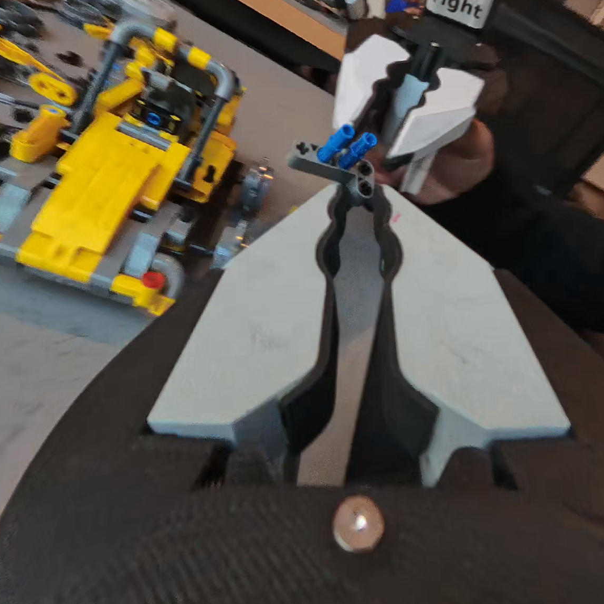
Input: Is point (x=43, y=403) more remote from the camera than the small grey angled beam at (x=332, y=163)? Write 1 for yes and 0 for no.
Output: 1
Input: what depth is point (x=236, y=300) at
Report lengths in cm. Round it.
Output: 9 cm
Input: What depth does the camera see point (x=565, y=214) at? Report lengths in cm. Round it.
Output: 35 cm
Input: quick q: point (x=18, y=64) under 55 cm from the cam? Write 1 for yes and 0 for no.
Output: 1
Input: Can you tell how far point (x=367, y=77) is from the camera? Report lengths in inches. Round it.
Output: 7 in
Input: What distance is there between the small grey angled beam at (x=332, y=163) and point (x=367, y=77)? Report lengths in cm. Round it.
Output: 7 cm
